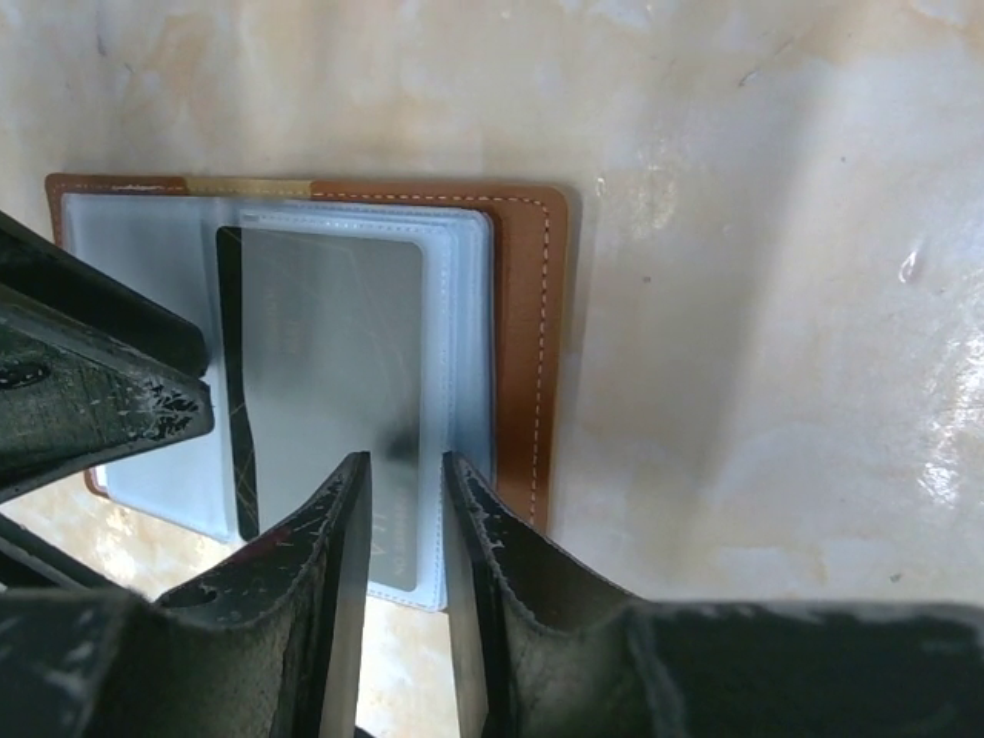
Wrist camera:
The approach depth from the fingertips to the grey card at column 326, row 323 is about 25 mm.
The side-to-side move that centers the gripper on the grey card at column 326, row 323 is 18 mm to the left.
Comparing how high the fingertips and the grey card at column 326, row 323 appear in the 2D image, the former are lower.
